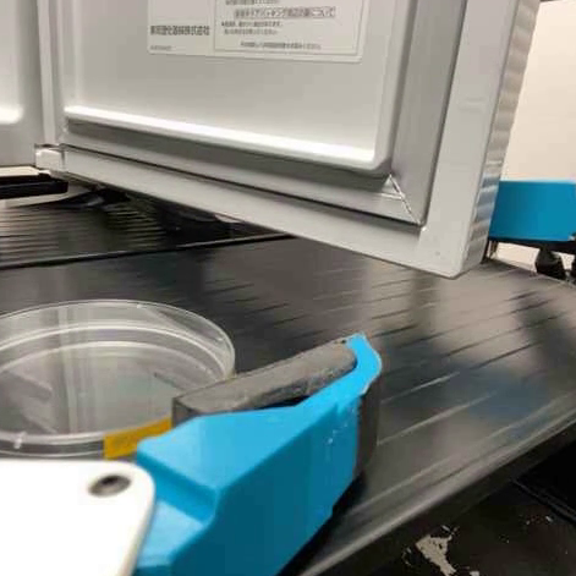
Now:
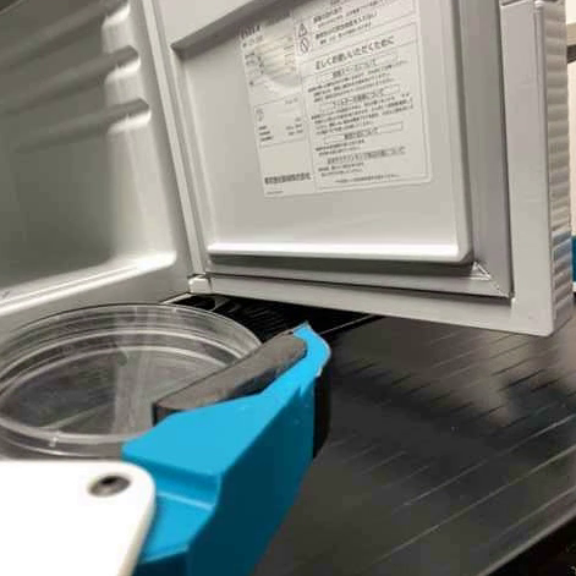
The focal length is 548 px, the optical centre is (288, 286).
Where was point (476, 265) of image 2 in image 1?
[390, 179]
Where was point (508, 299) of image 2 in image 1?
[418, 226]
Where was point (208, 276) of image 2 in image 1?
[62, 149]
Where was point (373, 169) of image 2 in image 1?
[291, 33]
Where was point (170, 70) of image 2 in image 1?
out of view
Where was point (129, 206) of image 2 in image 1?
out of view
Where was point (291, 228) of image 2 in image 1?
[174, 98]
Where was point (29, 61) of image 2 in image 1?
out of view
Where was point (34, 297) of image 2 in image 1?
out of view
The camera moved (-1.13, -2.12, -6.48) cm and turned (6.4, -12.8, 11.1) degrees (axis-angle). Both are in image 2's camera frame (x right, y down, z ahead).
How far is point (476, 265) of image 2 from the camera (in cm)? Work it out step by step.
Same point in image 1: (390, 179)
Lens distortion: small
Corrected for the turn = (390, 179) rotated by (-6.4, 12.8, -11.1) degrees = (502, 206)
Shift in y = 206 - 265 = -59 px
Pixels from centre = 206 - 286 = -80 px
Depth = (focal length * move down - pixels from centre * move ahead) / shift = (548 * (-2.12) - (-80) * (-6.48)) / (-59) = (-1161.76 - 518.4) / (-59) = -1680.16 / (-59) = 28.5 cm
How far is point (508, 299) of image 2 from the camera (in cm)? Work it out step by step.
Same point in image 1: (418, 226)
Lens distortion: small
Corrected for the turn = (418, 226) rotated by (-6.4, 12.8, -11.1) degrees = (545, 247)
Shift in y = 247 - 299 = -52 px
Pixels from centre = 247 - 286 = -39 px
Depth = (focal length * move down - pixels from centre * move ahead) / shift = (548 * (-2.12) - (-39) * (-6.48)) / (-52) = (-1161.76 - 252.72) / (-52) = -1414.48 / (-52) = 27.2 cm
